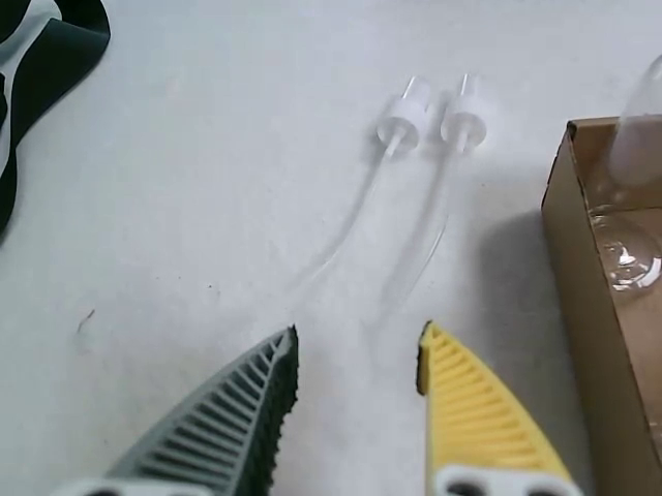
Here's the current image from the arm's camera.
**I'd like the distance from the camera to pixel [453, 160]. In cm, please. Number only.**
25.7

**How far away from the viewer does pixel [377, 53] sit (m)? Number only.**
0.319

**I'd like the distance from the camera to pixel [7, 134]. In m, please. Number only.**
0.307

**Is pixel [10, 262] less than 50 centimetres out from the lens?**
Yes.

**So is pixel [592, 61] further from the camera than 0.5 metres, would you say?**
No.

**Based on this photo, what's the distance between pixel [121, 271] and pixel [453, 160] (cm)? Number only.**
18.8

